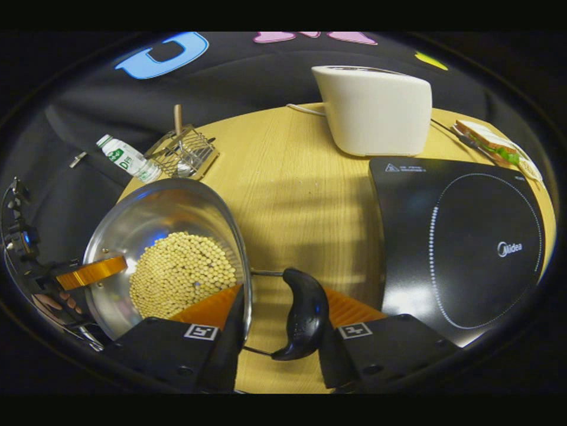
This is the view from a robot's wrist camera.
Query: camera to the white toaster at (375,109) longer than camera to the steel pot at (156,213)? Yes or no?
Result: No
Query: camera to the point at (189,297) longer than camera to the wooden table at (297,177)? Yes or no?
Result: No
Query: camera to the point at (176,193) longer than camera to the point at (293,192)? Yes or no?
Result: No
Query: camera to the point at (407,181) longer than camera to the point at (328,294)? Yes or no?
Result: Yes
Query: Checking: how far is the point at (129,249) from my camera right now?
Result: About 18.6 centimeters
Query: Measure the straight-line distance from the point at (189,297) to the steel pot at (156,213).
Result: About 13.3 centimeters
